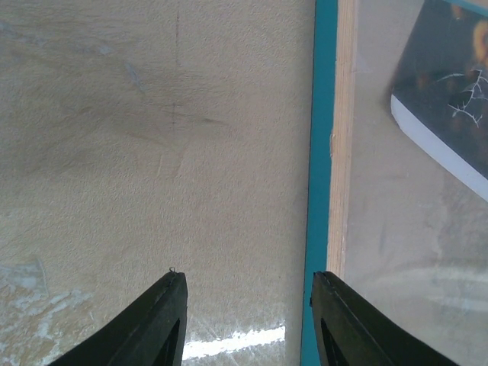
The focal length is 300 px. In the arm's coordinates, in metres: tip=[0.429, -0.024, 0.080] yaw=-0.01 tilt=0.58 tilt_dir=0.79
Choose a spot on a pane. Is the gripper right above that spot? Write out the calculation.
Pane: pixel (155, 117)
Spot straight below the gripper: (197, 244)
Gap right in the picture: about -0.020 m
Gap up in the picture: about 0.064 m
Picture right, in the arm's axes = (cos(yaw), sin(yaw)) = (cos(-0.01), sin(-0.01)) = (1.000, -0.010)
Picture up, in the arm's axes = (-sin(yaw), cos(yaw)) = (0.010, 1.000)
Move = gap right * picture right + gap up * picture up = -0.020 * (1.000, -0.010) + 0.064 * (0.010, 1.000) = (-0.019, 0.064) m
Goal = tip + move = (0.429, -0.024) + (-0.019, 0.064) = (0.410, 0.040) m
Distance to move = sqrt((-0.019)^2 + 0.064^2) = 0.067 m
Lined up (within 0.02 m)? 0.067 >= 0.02, so no
